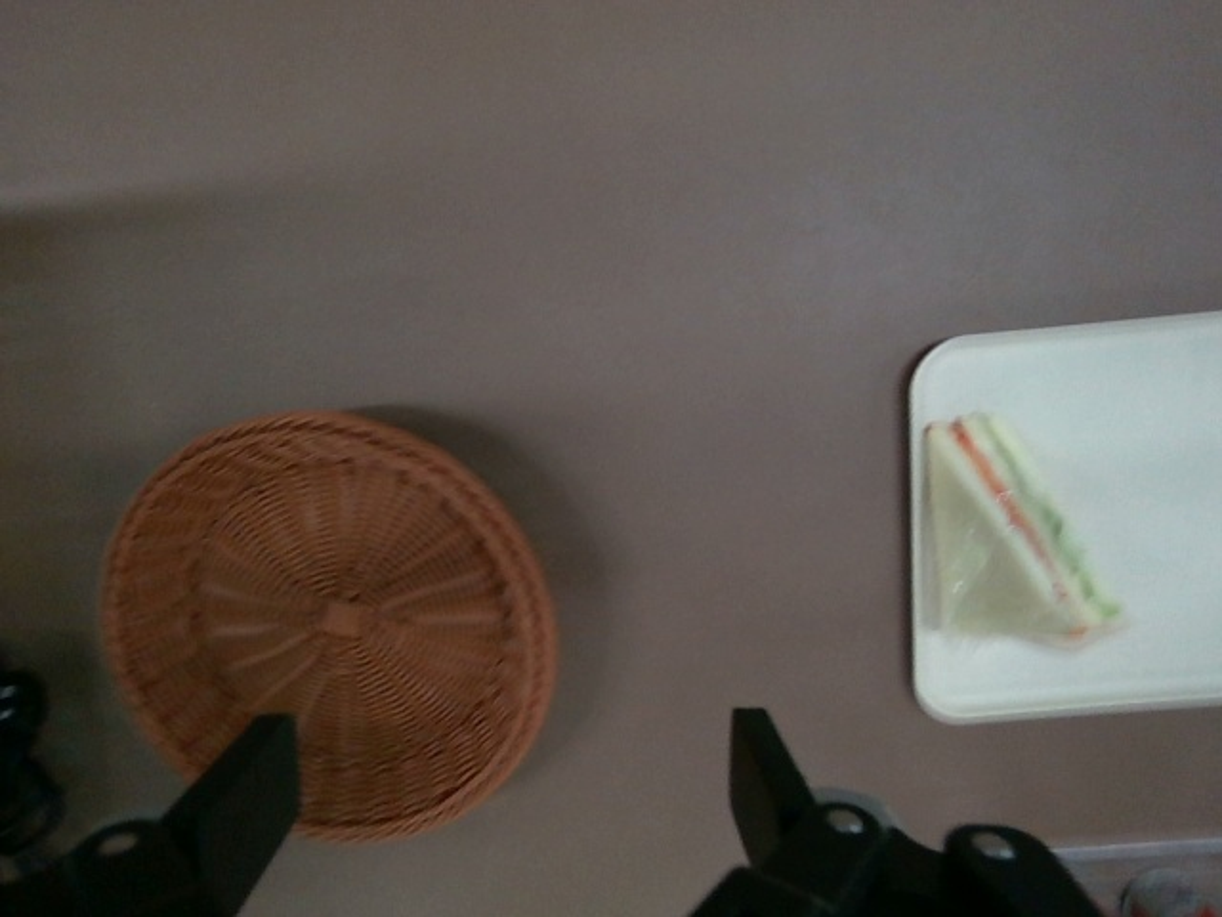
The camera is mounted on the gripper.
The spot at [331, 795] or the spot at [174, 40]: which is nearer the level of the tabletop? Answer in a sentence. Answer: The spot at [174, 40] is lower.
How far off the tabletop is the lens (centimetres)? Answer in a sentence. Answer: The camera is at 48 cm.
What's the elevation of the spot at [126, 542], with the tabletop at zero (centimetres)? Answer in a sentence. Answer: Its height is 6 cm.
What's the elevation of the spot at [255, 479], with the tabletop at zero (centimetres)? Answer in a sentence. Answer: Its height is 2 cm.
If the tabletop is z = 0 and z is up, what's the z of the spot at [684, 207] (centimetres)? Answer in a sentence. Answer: It's 0 cm up.
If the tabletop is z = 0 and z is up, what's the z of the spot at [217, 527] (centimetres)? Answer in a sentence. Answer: It's 2 cm up.
